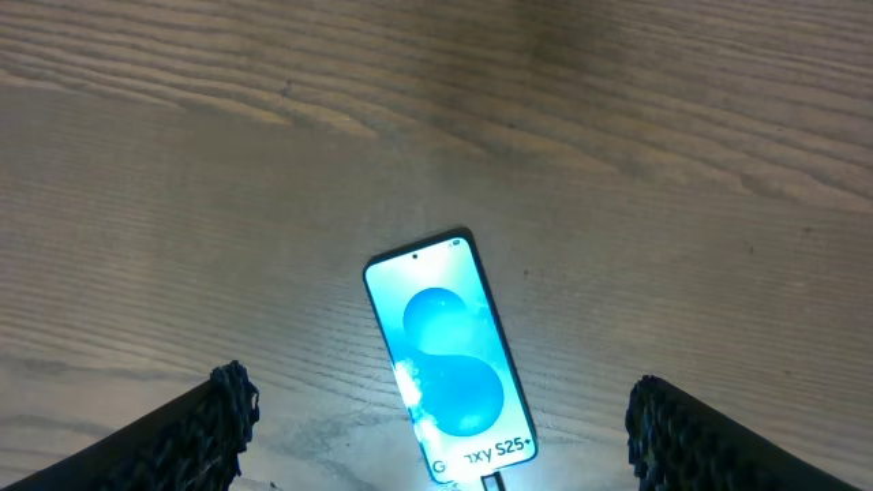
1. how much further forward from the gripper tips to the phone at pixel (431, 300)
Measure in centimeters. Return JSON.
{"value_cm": 17.4}
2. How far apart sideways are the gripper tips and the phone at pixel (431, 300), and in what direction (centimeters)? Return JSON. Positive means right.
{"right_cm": -0.5}
